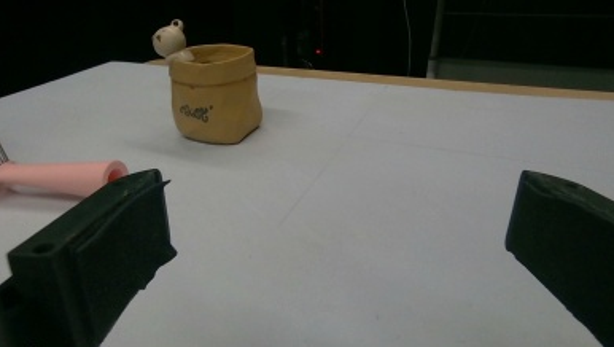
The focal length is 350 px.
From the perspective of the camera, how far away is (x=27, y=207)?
0.257 metres

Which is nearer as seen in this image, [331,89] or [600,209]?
[600,209]

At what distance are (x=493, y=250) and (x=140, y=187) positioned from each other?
188mm

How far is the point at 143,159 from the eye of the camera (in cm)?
30.8

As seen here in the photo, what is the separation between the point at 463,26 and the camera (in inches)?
58.90

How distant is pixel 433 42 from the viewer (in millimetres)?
1524

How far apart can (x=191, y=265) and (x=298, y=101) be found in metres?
0.257

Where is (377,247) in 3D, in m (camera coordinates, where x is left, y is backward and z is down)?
(-0.041, -0.201, 0.043)

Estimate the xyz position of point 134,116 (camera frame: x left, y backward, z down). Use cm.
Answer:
(19.9, -39.6, -6.5)

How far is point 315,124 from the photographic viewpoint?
34.8 cm

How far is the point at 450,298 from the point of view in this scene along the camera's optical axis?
17.0 centimetres

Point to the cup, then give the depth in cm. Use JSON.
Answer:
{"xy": [212, 93], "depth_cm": 29.4}

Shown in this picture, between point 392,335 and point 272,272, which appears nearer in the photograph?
point 392,335

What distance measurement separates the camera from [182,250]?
0.684ft

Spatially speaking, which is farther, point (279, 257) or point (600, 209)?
point (279, 257)

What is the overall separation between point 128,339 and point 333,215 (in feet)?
0.431

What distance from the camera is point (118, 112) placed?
0.411 metres

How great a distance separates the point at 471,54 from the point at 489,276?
5.262 ft
